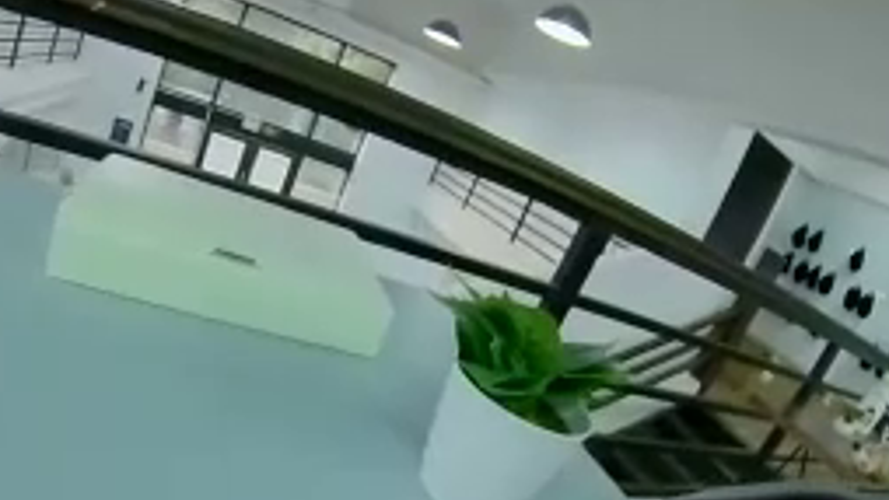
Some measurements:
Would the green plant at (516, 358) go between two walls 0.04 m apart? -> nope
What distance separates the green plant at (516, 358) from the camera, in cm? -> 33.7
